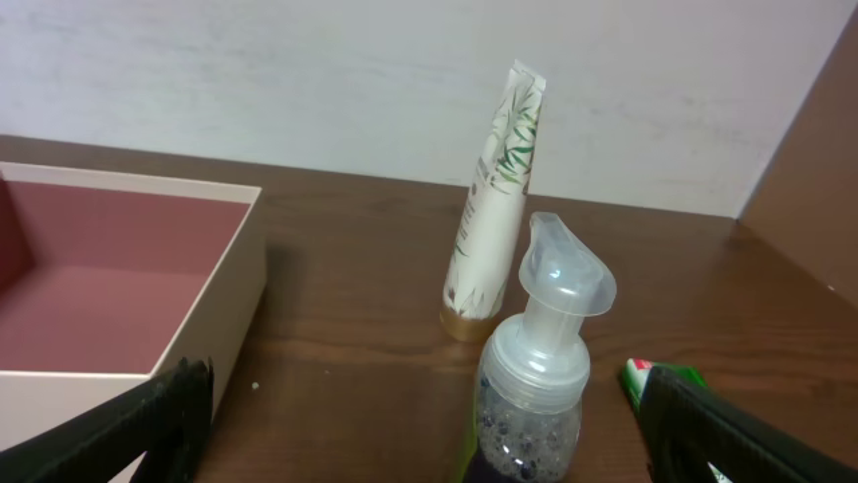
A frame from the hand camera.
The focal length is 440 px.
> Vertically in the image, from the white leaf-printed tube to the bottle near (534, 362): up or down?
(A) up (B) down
B
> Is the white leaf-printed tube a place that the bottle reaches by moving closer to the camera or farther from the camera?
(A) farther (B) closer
A
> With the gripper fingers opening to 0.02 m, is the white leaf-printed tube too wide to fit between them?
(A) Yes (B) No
A
